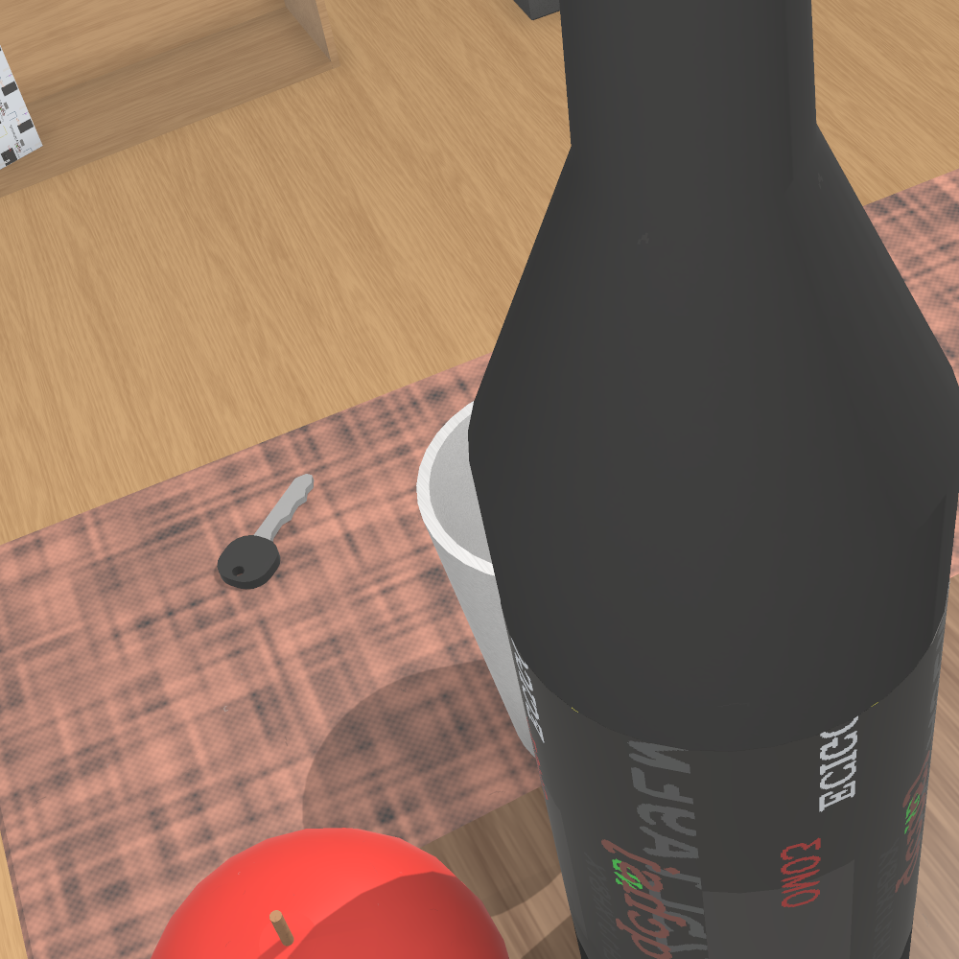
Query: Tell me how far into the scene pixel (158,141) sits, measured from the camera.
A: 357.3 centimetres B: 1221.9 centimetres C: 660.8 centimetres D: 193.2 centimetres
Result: D
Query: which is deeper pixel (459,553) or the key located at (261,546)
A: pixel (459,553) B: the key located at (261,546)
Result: B
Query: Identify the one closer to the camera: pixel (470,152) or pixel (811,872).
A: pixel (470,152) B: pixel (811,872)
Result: B
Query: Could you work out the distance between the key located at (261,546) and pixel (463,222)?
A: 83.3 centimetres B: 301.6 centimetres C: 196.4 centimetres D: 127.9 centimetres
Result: D
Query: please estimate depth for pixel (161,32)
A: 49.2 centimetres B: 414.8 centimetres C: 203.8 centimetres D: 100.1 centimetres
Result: C
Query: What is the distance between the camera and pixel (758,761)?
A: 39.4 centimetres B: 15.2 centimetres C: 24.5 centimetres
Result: C
